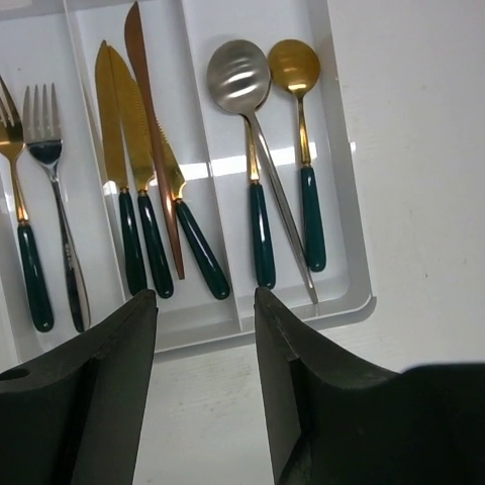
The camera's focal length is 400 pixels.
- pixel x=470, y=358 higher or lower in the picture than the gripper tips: lower
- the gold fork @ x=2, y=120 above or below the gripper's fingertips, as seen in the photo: above
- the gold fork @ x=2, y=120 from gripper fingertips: 0.24 meters
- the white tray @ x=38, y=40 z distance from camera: 0.30 meters
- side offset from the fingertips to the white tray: left by 0.13 meters
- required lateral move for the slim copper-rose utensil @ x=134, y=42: left
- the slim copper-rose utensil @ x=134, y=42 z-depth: 0.30 meters
